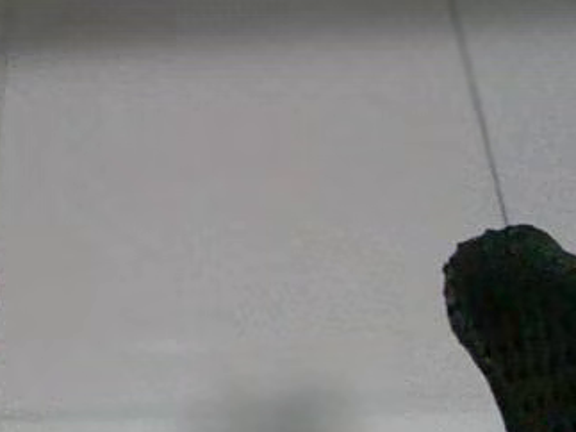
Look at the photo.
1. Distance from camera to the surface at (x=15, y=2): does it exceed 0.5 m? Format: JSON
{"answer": true}
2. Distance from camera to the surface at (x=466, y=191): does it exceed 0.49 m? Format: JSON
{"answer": true}
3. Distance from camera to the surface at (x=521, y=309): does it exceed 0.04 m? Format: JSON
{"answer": true}
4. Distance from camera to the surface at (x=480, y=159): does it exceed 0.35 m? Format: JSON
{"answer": true}
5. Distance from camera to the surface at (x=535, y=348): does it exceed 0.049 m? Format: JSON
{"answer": true}
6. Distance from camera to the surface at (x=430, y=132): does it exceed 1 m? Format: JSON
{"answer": false}
